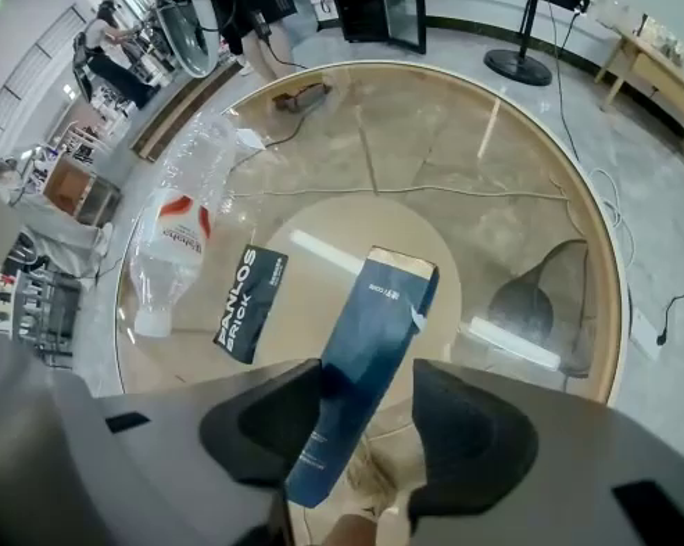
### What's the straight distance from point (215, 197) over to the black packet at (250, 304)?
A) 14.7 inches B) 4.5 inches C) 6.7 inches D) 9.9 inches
B

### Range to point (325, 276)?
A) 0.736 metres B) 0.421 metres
B

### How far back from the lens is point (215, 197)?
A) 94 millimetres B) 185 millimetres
B

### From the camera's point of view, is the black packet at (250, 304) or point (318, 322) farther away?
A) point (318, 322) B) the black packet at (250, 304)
A

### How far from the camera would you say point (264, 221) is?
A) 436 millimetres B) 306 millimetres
A

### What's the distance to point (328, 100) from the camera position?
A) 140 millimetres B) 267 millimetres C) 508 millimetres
B

